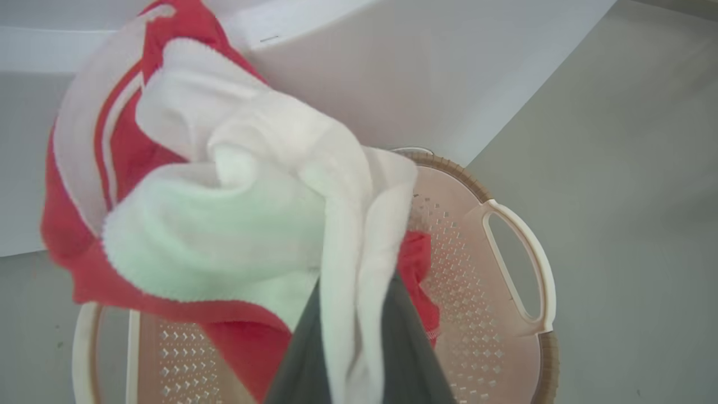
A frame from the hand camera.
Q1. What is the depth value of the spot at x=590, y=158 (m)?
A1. 0.527 meters from the camera.

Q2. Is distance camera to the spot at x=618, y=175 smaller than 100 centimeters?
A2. yes

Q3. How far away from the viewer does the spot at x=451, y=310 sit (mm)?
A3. Estimated at 303 millimeters.

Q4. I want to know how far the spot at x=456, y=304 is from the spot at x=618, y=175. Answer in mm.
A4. About 495 millimeters.

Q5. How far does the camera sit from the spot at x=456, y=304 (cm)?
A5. Around 30.0 centimeters.

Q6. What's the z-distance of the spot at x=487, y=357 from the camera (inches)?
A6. Looks like 9.3 inches.

